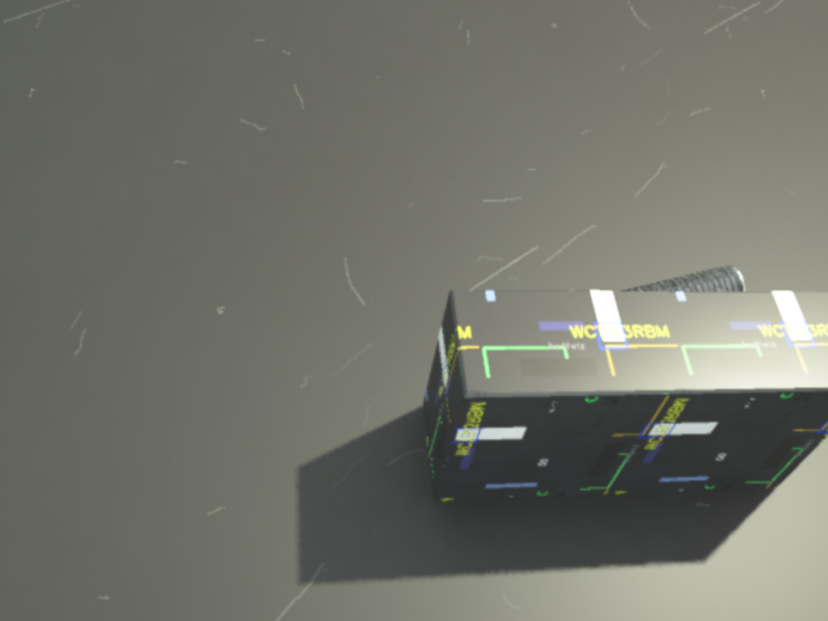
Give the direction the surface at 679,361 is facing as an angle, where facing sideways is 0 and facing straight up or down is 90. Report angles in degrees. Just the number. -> 90
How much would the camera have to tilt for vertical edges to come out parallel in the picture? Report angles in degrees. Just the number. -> 52
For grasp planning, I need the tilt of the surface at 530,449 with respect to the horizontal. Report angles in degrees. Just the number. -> 90
